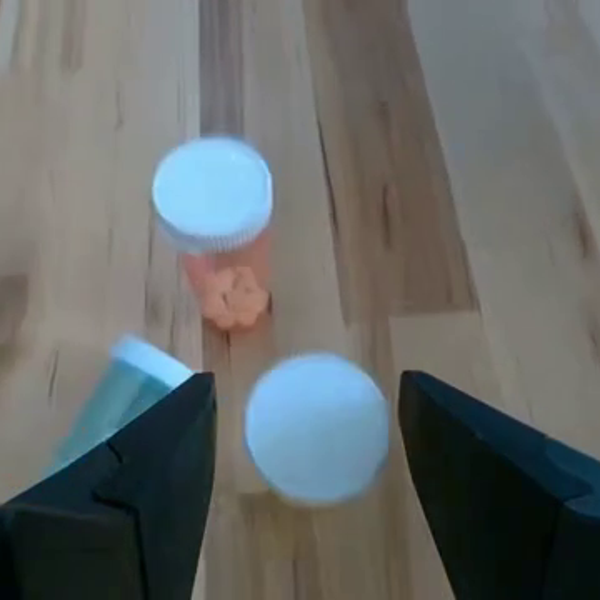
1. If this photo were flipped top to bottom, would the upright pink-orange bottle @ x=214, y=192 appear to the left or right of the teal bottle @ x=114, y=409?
right
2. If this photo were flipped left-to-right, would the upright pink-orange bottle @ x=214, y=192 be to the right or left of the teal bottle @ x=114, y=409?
left
